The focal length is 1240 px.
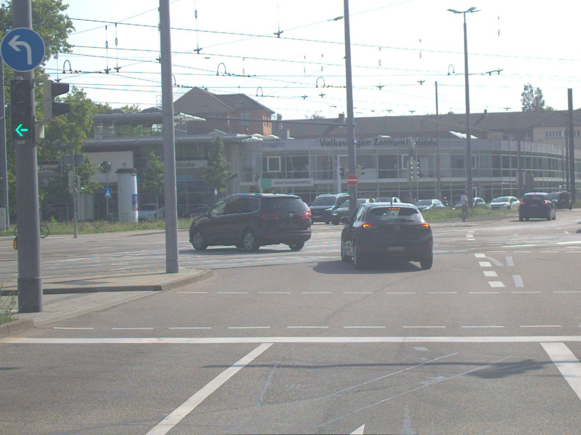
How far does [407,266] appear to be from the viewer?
27369 millimetres

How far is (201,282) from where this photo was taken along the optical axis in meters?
22.6

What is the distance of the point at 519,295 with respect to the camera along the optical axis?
20262mm

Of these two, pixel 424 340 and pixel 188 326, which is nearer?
pixel 424 340

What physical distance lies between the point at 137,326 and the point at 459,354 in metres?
4.55

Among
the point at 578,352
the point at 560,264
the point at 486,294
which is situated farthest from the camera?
the point at 560,264

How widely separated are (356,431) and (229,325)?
7.09m

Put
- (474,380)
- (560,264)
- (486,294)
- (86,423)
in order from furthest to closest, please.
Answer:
(560,264) > (486,294) > (474,380) > (86,423)

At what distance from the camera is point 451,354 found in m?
12.3

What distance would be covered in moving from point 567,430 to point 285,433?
188 cm

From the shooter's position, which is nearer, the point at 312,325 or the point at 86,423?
the point at 86,423

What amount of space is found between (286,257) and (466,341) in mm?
18411

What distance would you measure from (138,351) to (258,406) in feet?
12.0

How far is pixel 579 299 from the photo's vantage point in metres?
19.2

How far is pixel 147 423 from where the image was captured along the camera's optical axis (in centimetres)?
852

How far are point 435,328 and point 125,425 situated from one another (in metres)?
6.97

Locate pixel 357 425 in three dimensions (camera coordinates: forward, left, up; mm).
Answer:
(8349, -447, -1389)

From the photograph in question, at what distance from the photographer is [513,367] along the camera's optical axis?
1150 cm

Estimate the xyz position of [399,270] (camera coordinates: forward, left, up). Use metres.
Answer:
(26.41, -2.31, -1.13)

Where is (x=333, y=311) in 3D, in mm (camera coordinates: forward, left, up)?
(17159, -591, -1284)

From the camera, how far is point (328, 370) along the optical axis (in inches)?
442

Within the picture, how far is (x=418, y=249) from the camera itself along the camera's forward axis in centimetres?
2612
